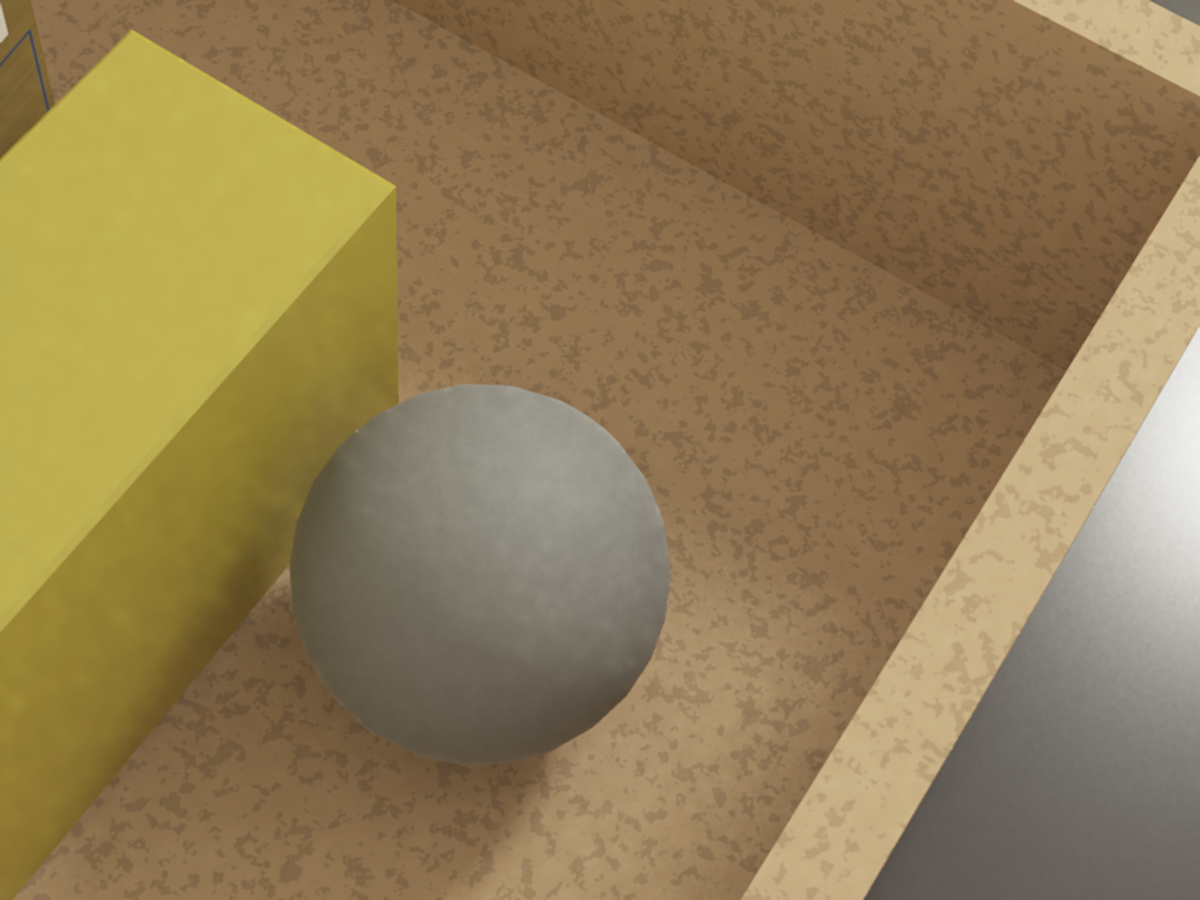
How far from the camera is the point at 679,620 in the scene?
335 mm

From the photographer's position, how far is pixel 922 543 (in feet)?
1.131

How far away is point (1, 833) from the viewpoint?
28.9cm

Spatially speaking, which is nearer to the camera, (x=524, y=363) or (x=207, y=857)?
(x=207, y=857)

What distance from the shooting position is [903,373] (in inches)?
14.16

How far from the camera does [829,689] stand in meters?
0.332

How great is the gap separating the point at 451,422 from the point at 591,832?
6.7cm

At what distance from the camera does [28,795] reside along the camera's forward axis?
0.953 ft

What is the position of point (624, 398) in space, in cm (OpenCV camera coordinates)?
(0.4, -0.8, 35.3)

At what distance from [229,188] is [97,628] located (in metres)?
0.059

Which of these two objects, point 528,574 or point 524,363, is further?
point 524,363

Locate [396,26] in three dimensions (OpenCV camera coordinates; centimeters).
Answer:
(-3.6, -7.4, 38.7)

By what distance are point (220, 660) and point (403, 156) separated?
96 millimetres

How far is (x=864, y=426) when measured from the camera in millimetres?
354

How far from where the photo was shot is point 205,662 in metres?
0.324

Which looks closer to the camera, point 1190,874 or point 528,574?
point 528,574

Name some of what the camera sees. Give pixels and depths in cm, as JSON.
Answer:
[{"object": "ball", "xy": [479, 574], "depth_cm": 28.1}]

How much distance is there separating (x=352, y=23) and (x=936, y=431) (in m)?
0.125
